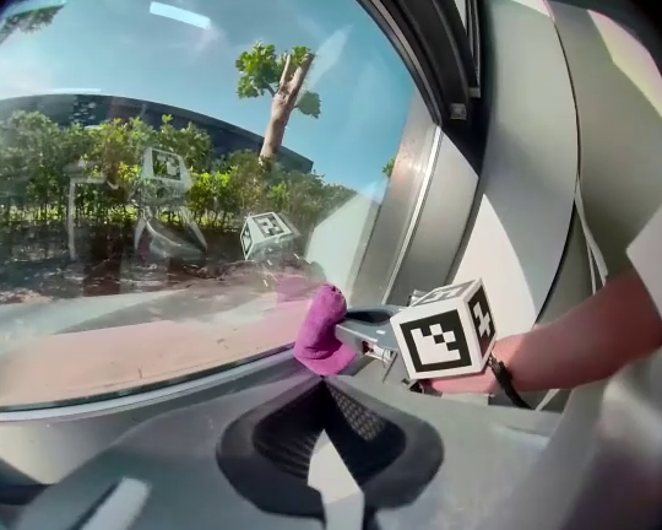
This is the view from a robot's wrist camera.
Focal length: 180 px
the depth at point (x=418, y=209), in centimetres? About 45.7 centimetres
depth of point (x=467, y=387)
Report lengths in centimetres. About 14.1 centimetres
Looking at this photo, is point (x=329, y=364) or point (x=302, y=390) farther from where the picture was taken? Point (x=329, y=364)
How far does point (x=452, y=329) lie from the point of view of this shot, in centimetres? About 12.3 centimetres
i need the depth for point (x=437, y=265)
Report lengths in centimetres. About 44.2 centimetres
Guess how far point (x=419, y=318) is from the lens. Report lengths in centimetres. About 13.8 centimetres
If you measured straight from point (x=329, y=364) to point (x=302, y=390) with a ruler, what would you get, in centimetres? About 19.8 centimetres
